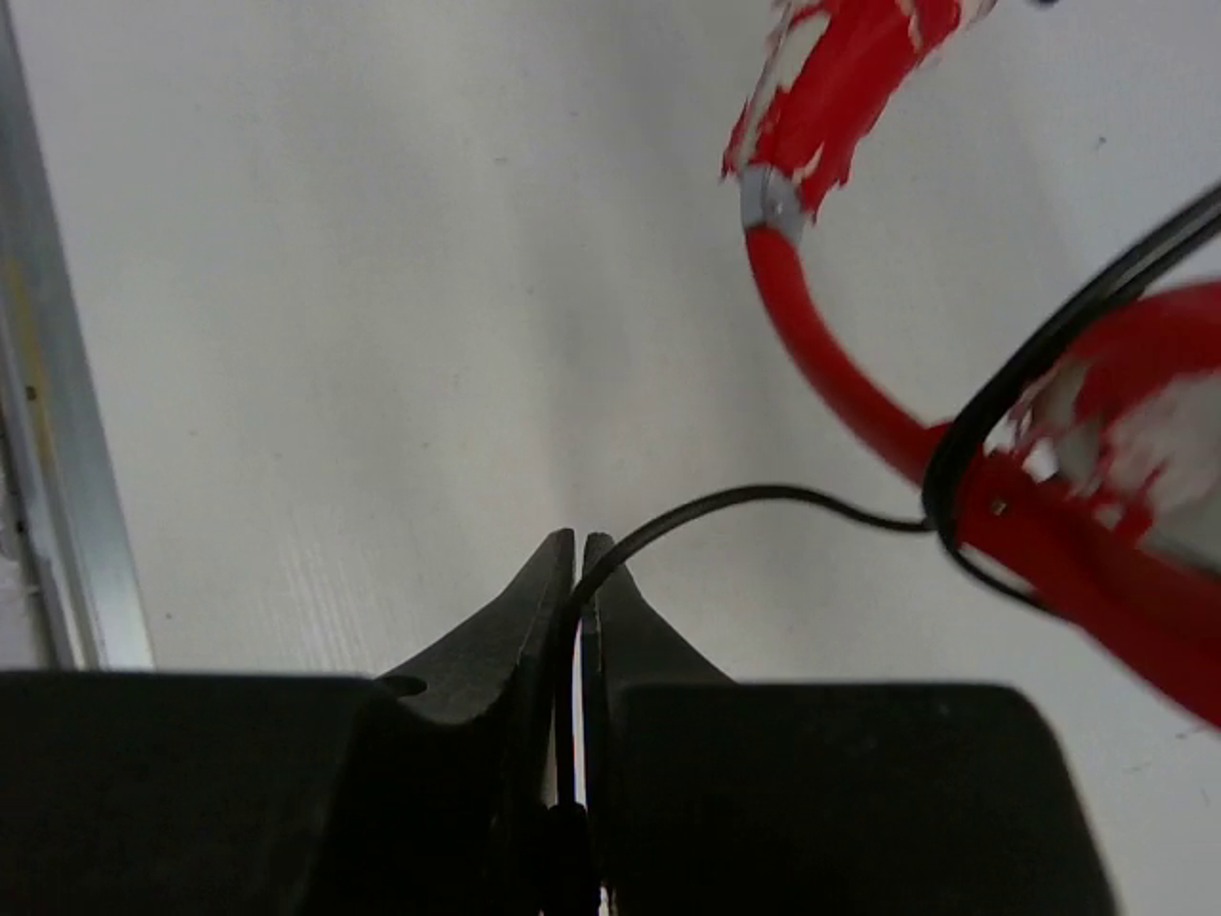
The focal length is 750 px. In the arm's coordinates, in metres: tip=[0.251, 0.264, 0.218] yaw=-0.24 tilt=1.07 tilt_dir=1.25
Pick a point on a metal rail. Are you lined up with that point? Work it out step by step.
Metal rail: pixel (48, 439)
Spot straight below the gripper: (535, 578)
Offset right in the image ≈ -0.215 m
Offset up in the image ≈ 0.058 m
Image right, in the arm's axes = (cos(yaw), sin(yaw)) = (cos(-0.24), sin(-0.24)) = (0.971, -0.238)
Image up, in the arm's axes = (-sin(yaw), cos(yaw)) = (0.238, 0.971)
Move = offset right × image right + offset up × image up = -0.215 × (0.971, -0.238) + 0.058 × (0.238, 0.971) = (-0.195, 0.107) m
Target = tip + move = (0.251, 0.264) + (-0.195, 0.107) = (0.056, 0.371) m
Distance to move = √((-0.195)² + 0.107²) = 0.222 m
Lined up (within 0.02 m)? 0.222 ≥ 0.02, so no
